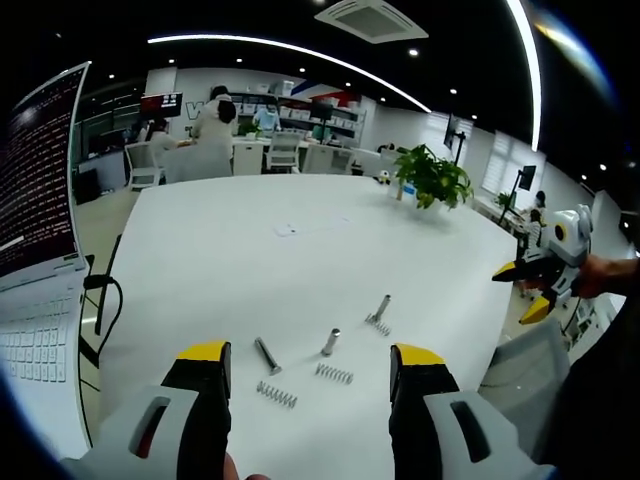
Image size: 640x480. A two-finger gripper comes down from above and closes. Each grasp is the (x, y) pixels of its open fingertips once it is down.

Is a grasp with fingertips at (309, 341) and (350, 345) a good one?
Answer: Yes

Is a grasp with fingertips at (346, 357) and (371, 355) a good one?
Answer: No

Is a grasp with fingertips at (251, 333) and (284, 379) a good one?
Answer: Yes

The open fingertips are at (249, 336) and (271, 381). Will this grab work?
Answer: No

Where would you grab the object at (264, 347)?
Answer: [[259, 333], [278, 379]]

